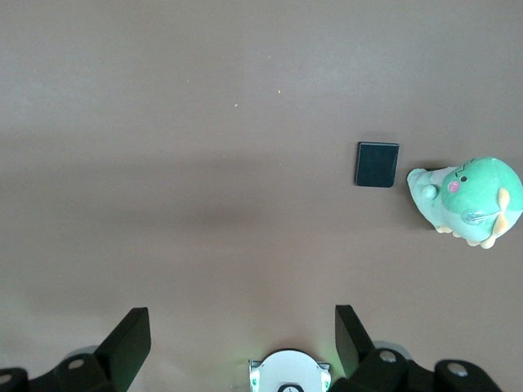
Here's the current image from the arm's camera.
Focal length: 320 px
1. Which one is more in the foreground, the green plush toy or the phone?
The green plush toy
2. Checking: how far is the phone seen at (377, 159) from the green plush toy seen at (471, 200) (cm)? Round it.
19 cm
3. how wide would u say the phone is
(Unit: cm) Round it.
7 cm
